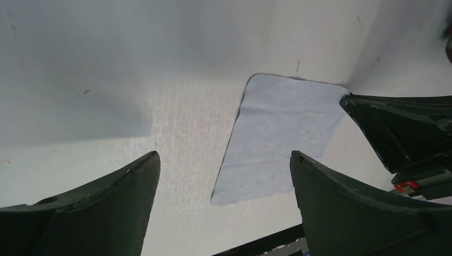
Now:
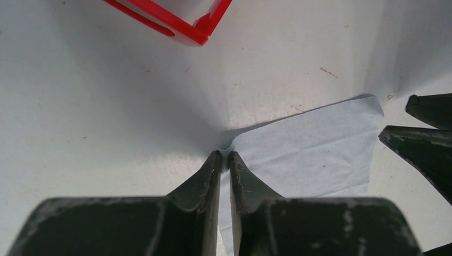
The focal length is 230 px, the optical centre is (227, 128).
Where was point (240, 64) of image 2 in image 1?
out of view
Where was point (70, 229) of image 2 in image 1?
on the gripper
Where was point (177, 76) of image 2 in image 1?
out of view
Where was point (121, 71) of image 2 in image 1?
out of view
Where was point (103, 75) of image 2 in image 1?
out of view
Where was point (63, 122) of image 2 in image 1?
out of view
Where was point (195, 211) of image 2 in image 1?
on the gripper
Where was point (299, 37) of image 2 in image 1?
out of view
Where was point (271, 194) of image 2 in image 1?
on the gripper
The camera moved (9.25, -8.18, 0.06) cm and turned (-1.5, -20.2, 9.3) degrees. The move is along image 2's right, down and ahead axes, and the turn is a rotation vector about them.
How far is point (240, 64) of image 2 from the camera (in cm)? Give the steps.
In image 1: out of view, so can't triangulate
Depth by eye ≈ 12.7 cm
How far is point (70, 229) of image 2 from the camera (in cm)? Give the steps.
In image 1: it moves with the camera, so can't triangulate
Depth by eye ≈ 3.1 cm
